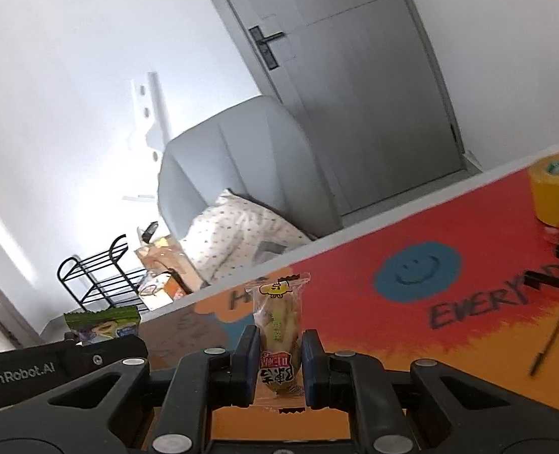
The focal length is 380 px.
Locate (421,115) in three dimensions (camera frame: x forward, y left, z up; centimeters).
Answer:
(179.4, -73.0, 58.4)

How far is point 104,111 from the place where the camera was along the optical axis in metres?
1.833

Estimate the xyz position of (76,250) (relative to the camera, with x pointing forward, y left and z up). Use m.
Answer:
(2.274, 1.367, -0.144)

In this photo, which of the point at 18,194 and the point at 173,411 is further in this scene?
the point at 18,194

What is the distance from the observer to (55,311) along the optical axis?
257.3 centimetres

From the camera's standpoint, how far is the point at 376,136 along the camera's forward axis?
6.153 ft

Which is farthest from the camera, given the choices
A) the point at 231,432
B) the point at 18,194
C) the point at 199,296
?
the point at 18,194

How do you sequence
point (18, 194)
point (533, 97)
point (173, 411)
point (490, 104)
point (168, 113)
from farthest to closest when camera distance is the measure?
point (18, 194) > point (168, 113) > point (490, 104) > point (533, 97) > point (173, 411)

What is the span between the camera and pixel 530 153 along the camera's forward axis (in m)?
1.075

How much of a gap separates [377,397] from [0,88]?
259.3 cm

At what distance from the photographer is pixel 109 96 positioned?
179.6cm

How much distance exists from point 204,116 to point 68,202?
1.057 m

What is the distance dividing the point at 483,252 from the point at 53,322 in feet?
10.321

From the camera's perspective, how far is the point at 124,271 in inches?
78.63

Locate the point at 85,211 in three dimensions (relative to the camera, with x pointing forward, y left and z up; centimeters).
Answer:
(212.4, 120.8, 11.0)

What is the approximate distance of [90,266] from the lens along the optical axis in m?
2.327

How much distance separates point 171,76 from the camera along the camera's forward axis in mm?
1753

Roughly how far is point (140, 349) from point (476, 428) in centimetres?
15.6

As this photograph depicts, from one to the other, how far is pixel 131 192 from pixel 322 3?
1396mm

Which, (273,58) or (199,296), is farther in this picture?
(273,58)

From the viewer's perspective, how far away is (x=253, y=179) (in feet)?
3.460

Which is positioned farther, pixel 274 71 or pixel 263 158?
pixel 274 71

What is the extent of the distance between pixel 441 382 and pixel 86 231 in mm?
2479
